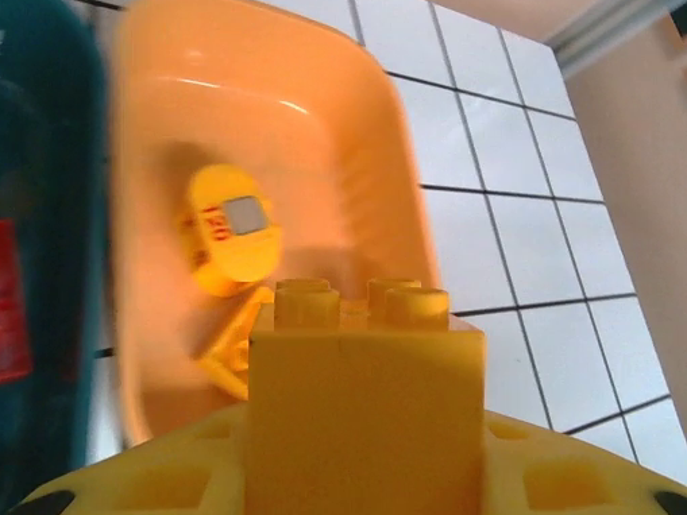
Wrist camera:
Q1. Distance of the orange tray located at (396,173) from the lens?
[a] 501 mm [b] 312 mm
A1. [b] 312 mm

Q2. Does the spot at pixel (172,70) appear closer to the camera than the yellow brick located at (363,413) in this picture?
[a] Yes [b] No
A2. [b] No

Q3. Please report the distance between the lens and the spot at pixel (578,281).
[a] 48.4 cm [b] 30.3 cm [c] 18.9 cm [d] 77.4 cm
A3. [a] 48.4 cm

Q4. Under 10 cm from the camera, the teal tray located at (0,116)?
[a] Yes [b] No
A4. [b] No

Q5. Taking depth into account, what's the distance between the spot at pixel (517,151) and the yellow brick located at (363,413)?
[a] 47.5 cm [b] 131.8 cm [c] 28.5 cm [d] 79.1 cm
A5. [a] 47.5 cm

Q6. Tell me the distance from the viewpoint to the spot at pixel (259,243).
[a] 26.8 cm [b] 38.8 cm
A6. [a] 26.8 cm

